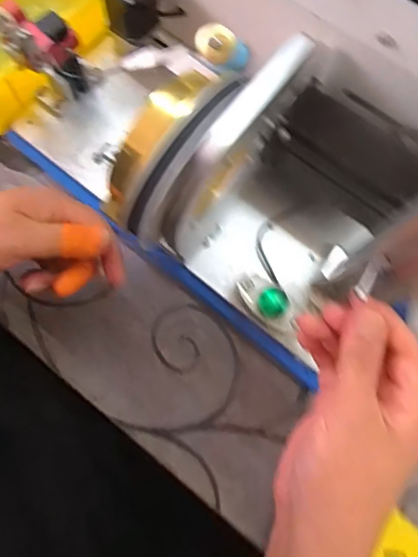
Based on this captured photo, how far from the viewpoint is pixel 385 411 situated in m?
0.30

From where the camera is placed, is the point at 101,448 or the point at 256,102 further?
the point at 101,448

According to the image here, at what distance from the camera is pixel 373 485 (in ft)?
0.95

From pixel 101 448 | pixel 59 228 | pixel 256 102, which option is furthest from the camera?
pixel 101 448

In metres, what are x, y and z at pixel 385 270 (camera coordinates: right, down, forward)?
(0.103, -0.009, 0.293)

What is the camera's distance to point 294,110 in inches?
13.37

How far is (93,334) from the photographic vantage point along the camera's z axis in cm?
43.7

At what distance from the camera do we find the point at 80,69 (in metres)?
0.43

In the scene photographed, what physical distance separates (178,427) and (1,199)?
0.720ft

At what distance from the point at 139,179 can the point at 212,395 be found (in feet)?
0.74

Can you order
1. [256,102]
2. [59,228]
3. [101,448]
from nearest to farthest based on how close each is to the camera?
[256,102] → [59,228] → [101,448]

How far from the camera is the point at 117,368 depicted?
1.423 feet

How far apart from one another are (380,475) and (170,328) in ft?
0.65

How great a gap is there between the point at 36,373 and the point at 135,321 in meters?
0.08

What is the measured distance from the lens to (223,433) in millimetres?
427

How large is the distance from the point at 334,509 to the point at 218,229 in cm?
21.3

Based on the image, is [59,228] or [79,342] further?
[79,342]

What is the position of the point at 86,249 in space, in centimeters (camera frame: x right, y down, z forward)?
(-8.6, -2.6, 35.7)

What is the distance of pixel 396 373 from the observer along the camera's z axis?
310 millimetres

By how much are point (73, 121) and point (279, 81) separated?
0.872 ft

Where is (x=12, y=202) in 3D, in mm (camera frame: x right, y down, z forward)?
(-136, -57, 340)

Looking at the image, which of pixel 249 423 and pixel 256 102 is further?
pixel 249 423

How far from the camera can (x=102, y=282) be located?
0.44 meters
